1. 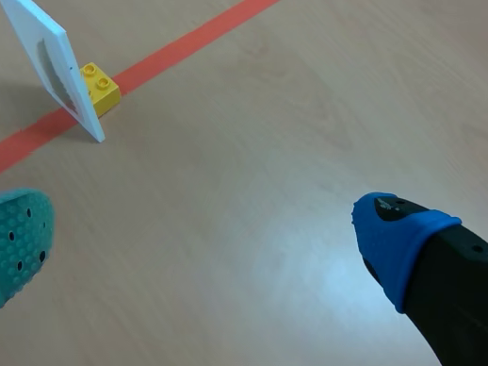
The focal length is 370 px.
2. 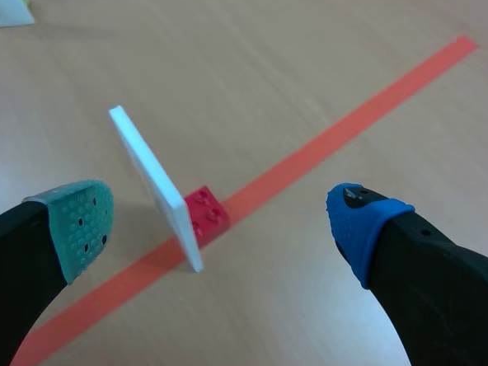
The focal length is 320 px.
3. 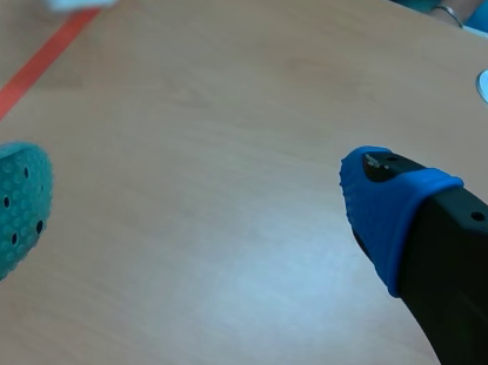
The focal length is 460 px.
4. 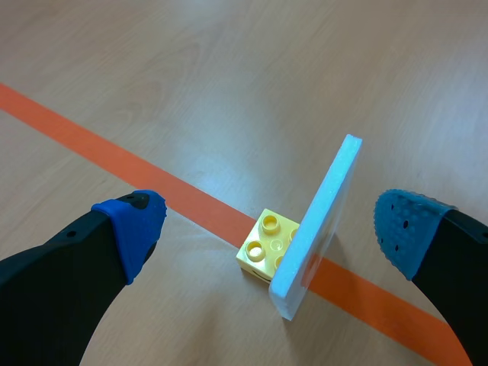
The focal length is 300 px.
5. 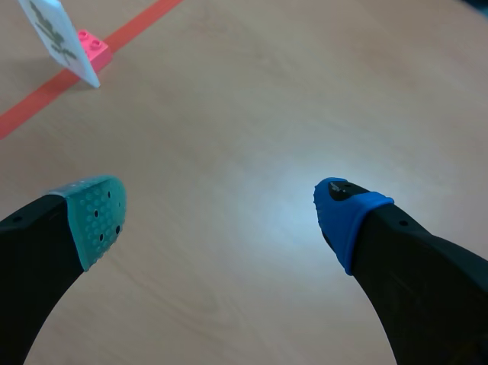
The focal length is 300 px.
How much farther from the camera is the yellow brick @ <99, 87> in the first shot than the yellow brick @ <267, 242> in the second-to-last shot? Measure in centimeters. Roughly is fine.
13 cm
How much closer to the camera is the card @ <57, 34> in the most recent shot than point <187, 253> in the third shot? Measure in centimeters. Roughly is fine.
11 cm
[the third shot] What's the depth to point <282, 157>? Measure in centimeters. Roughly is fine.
43 cm
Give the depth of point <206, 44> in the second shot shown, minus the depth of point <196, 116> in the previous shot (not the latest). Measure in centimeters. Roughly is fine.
9 cm
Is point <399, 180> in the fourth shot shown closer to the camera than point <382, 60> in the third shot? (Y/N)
Y
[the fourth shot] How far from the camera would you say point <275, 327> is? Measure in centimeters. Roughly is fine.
15 cm
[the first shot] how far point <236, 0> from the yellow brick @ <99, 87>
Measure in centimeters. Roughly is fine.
16 cm
